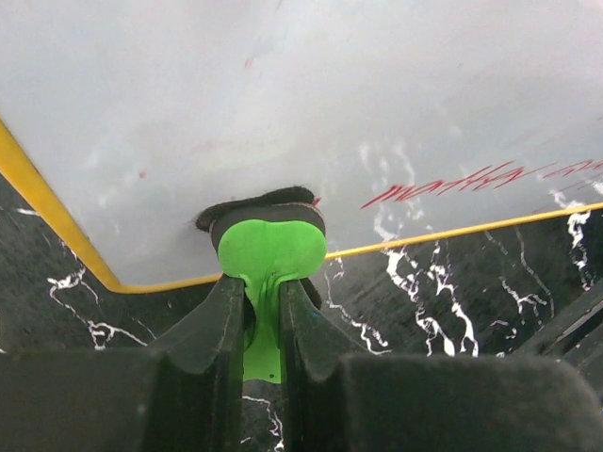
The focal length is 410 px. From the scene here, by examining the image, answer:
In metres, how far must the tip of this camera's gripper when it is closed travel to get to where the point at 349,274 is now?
0.105

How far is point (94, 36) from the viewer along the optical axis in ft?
0.191

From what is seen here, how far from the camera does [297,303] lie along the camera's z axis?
107 millimetres

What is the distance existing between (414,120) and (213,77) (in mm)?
54

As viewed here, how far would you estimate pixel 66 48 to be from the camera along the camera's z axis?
0.191 feet

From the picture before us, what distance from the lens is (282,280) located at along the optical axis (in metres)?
0.123

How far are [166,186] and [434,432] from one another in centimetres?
8.8

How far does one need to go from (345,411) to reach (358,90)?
2.76 inches

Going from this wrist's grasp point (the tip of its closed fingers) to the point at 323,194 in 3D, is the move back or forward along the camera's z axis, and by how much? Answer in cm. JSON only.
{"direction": "back", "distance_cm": 1.8}

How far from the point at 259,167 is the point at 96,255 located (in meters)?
0.069

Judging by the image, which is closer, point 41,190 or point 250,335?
point 41,190

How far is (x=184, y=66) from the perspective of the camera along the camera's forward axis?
6.9cm

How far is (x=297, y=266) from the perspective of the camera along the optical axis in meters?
0.123

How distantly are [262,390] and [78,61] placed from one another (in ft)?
0.687

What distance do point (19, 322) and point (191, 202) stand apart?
14.1cm

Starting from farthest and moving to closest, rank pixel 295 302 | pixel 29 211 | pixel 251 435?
pixel 251 435, pixel 29 211, pixel 295 302

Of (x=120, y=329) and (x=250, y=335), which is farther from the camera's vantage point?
(x=120, y=329)

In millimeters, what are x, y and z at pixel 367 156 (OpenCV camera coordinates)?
(18, -19, 116)

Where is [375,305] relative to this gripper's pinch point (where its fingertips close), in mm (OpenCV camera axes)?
(59, 29, 103)

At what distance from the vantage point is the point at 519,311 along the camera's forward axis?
0.948ft

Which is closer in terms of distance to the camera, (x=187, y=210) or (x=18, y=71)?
(x=18, y=71)

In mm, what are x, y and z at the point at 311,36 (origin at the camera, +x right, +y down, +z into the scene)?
(2, -33, 71)

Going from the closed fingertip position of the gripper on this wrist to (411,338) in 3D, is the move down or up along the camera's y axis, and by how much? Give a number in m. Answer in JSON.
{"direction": "down", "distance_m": 0.052}

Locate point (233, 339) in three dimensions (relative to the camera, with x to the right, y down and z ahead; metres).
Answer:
(-0.015, 0.025, 0.088)

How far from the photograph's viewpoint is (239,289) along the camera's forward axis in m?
0.119

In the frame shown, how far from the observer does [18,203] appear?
18.3 centimetres

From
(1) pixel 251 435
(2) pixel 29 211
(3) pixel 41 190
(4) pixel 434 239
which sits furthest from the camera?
(4) pixel 434 239
